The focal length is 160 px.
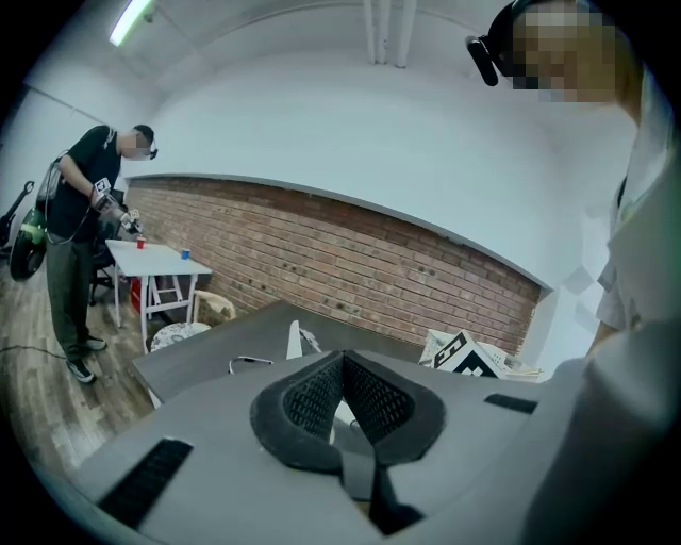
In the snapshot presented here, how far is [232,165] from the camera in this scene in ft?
2.799

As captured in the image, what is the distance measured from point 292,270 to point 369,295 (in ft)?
1.591

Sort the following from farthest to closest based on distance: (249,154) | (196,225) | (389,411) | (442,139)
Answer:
(196,225), (249,154), (442,139), (389,411)

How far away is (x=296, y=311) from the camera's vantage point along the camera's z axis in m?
0.862

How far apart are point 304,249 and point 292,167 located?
491 mm

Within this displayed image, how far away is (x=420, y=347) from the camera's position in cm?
85.8

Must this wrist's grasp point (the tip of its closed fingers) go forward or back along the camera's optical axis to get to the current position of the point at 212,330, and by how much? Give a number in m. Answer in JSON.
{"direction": "forward", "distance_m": 0.313}

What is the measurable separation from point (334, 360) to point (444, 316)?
40.46 inches

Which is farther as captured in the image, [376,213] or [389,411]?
[376,213]

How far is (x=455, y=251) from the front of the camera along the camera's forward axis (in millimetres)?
860

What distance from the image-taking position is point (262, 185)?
95.6cm

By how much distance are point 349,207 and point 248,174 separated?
26.86 inches

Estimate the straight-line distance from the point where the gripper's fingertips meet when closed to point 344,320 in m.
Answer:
0.849

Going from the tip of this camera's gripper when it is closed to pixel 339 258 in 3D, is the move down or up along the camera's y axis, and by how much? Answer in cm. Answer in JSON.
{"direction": "up", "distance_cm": 13.0}

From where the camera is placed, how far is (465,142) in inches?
27.69

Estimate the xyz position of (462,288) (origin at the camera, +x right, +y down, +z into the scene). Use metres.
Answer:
(0.745, 0.110, 0.860)

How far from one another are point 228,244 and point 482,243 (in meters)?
1.611

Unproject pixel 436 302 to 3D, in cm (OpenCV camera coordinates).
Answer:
(56.8, 19.0, 87.7)

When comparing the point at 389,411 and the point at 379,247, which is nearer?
the point at 389,411

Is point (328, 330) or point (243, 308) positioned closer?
point (328, 330)

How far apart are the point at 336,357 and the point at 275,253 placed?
96.9cm

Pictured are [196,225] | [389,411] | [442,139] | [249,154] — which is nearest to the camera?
[389,411]

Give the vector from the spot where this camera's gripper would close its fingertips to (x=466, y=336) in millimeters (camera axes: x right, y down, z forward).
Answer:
(139, 24, 44)

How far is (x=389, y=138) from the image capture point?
2.471ft

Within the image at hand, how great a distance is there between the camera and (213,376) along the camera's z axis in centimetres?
27.1

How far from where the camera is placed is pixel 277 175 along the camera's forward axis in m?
0.820

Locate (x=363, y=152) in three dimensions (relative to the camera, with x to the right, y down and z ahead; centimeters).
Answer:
(11.7, -66.1, 77.1)
